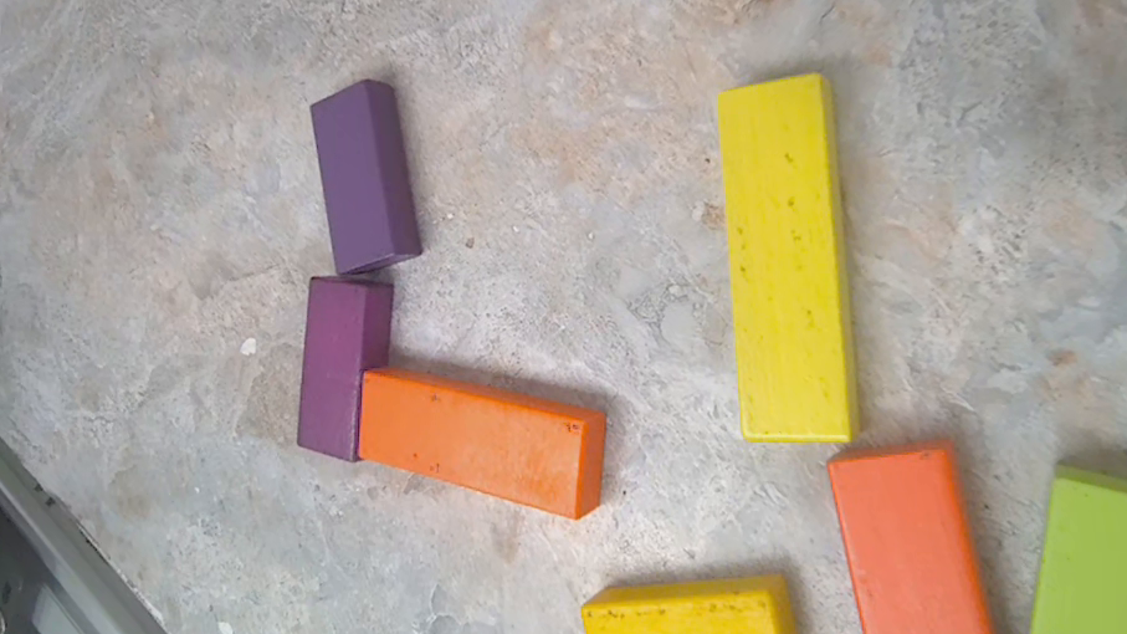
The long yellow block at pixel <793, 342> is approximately 29 millimeters in width.
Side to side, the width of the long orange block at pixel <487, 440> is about 31 millimeters.
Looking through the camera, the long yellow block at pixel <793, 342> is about 224 millimeters away.
